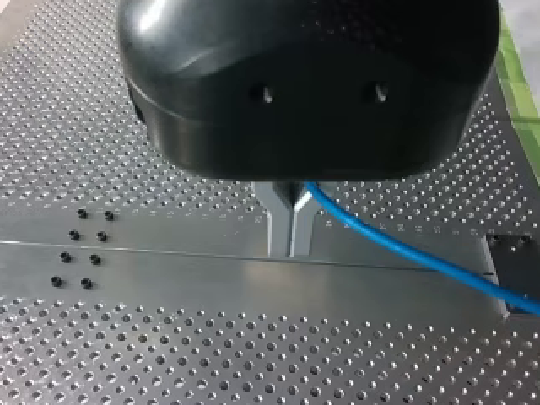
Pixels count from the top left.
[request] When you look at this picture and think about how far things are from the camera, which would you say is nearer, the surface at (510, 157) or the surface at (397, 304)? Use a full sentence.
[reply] Between the surface at (510, 157) and the surface at (397, 304), the one closer to the camera is the surface at (397, 304).
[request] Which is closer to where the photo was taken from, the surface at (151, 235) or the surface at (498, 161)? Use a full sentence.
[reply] Checking the surface at (151, 235) against the surface at (498, 161), the one with less depth is the surface at (151, 235).
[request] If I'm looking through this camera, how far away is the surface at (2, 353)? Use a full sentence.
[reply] The camera sees the surface at (2, 353) at a depth of 45.5cm.
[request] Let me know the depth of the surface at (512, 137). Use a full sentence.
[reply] The surface at (512, 137) lies at roughly 69.3cm from the camera.
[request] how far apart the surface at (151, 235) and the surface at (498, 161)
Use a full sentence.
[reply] A string stretched from the surface at (151, 235) to the surface at (498, 161) would measure 44.0cm.
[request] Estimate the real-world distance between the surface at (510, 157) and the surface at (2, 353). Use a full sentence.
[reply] In the real scene, the surface at (510, 157) and the surface at (2, 353) are separated by 61.6cm, point to point.
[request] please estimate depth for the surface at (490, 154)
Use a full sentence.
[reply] The surface at (490, 154) appears at a camera distance of 66.8cm.
